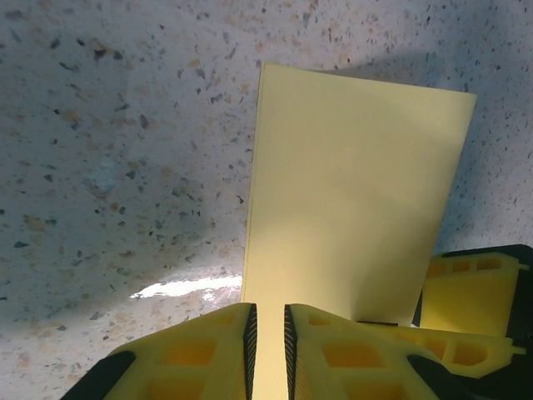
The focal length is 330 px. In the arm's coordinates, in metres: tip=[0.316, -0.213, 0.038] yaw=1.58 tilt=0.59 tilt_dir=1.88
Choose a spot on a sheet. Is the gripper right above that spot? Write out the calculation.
Sheet: pixel (350, 192)
Going straight down, the gripper lands at: (228, 275)
Error right in the picture ~ 0.049 m
Error up in the picture ~ 0.026 m
Picture right, in the arm's axes = (cos(yaw), sin(yaw)) = (cos(1.58), sin(1.58)) = (-0.009, 1.000)
Picture up, in the arm's axes = (-sin(yaw), cos(yaw)) = (-1.000, -0.009)
Move = error right * picture right + error up * picture up = 0.049 * (-0.009, 1.000) + 0.026 * (-1.000, -0.009) = (-0.026, 0.049) m
Goal = tip + move = (0.316, -0.213) + (-0.026, 0.049) = (0.290, -0.164) m
Length of the move = sqrt((-0.026)**2 + 0.049**2) = 0.055 m
Lined up (within 0.02 m)? 0.055 >= 0.02, so no
